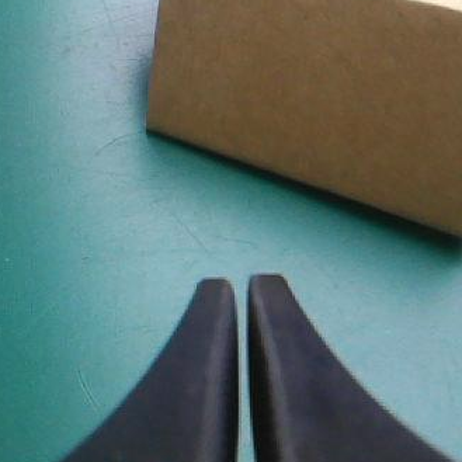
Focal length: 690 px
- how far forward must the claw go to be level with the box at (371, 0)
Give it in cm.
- 21.6 cm
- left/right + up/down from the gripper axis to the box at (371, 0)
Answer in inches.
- 2.5 in right, then 0.9 in up
